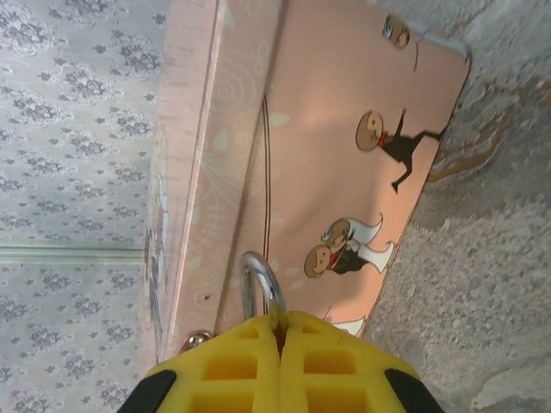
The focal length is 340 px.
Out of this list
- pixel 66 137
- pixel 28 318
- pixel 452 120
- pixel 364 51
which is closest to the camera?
pixel 364 51

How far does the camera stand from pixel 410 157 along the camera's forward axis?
0.388 ft

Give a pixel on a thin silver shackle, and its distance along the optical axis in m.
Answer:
[258,275], 0.088 m

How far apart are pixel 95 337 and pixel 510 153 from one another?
0.774 metres

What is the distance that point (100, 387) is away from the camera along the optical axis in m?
0.627

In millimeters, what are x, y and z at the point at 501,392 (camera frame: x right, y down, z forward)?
(65, 53, 96)

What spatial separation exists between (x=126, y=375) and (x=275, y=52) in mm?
740

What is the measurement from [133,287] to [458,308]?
0.771 meters

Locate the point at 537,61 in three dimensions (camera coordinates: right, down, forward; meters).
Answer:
(0.073, -0.041, 0.093)

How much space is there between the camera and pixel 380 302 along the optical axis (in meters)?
0.143

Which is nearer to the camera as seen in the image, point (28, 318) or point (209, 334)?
point (209, 334)

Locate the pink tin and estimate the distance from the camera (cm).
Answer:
(344, 155), 10.5 cm

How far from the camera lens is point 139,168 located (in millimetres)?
601

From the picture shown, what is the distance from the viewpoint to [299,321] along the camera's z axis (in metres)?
0.086

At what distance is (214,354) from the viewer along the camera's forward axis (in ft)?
0.233

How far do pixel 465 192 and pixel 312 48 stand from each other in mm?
68

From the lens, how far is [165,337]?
110mm

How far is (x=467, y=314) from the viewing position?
107 mm

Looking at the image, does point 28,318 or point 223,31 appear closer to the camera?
point 223,31
